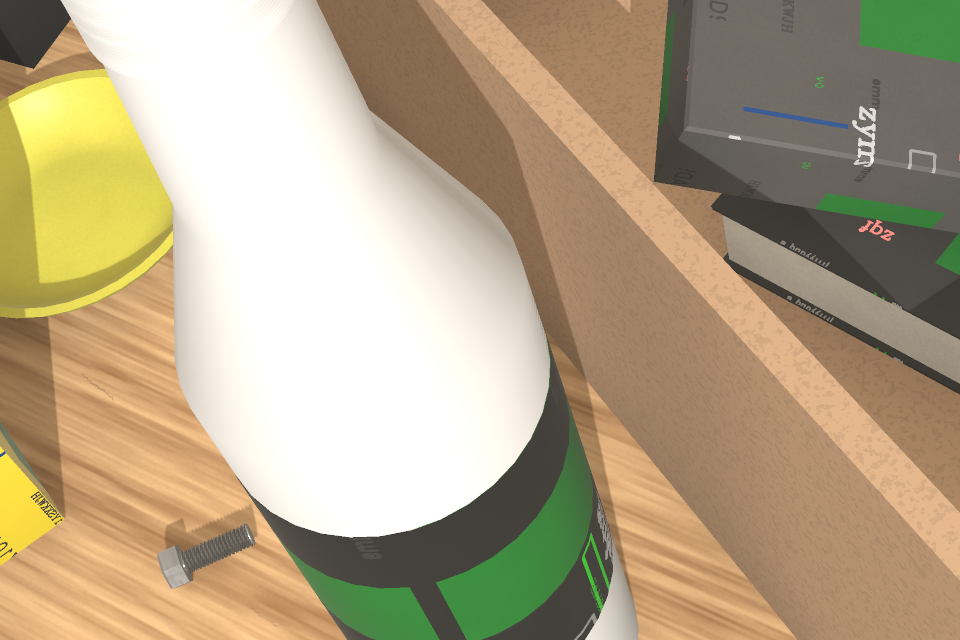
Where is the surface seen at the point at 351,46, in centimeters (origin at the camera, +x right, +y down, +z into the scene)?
(-3.4, -7.2, 46.4)

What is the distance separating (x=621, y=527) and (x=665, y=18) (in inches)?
6.17

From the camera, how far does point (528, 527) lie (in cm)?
31.0

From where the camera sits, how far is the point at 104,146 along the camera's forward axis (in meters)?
0.509

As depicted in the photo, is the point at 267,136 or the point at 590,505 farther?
the point at 590,505

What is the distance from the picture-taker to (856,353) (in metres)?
0.421

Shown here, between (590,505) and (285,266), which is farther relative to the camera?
(590,505)

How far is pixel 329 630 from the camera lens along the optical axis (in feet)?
1.356

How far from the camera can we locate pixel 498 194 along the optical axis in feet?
1.321

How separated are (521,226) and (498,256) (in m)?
0.121

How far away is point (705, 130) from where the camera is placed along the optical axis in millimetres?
369

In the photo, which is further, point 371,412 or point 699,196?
point 699,196

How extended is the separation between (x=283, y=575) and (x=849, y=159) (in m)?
0.166

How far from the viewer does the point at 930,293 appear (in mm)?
397

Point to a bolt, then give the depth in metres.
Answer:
(202, 555), 0.424 metres

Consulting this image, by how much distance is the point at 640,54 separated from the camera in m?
0.487

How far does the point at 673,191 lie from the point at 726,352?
0.520 ft

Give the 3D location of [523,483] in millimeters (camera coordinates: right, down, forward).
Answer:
(7, 28, 300)
